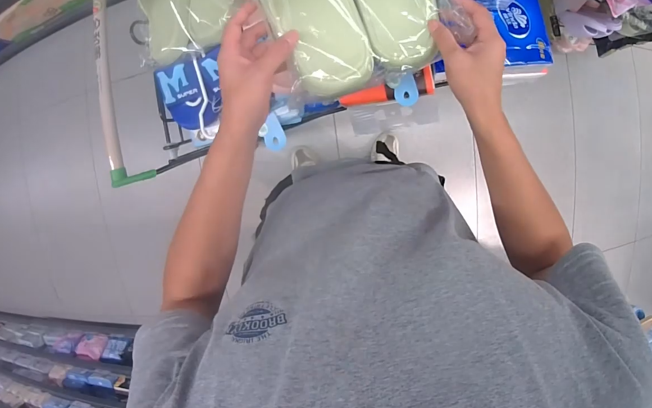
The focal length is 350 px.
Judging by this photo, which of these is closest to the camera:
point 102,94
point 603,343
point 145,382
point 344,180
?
point 603,343

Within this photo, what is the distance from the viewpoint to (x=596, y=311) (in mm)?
213

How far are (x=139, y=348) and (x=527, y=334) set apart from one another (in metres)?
0.34

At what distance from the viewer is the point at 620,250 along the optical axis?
4.907 ft

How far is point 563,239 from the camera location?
34.3cm

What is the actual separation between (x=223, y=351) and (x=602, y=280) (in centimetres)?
33.1

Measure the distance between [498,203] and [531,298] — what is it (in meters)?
0.17

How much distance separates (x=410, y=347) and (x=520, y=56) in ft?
1.67

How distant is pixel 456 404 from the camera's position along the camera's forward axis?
168mm

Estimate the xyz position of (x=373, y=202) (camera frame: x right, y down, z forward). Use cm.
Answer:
(5.0, -0.2, 36.7)

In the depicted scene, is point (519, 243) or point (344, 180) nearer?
point (519, 243)

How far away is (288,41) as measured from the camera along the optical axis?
0.33 m

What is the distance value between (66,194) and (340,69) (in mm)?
1788

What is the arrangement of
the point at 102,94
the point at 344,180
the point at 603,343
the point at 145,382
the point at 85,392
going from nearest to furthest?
1. the point at 603,343
2. the point at 145,382
3. the point at 344,180
4. the point at 102,94
5. the point at 85,392

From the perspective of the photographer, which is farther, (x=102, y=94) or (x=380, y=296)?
(x=102, y=94)

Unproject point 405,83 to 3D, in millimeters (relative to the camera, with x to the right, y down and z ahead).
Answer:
(125, -190, 517)

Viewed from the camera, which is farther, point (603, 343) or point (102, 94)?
point (102, 94)

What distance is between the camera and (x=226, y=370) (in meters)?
0.21

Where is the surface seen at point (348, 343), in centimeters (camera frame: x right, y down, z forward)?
(1.5, 9.4, 22.1)

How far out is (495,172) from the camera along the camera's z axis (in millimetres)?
357

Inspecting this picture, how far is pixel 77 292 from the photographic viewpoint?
1609 millimetres

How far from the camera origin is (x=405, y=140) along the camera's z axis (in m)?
1.42

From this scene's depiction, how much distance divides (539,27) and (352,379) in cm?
60.2
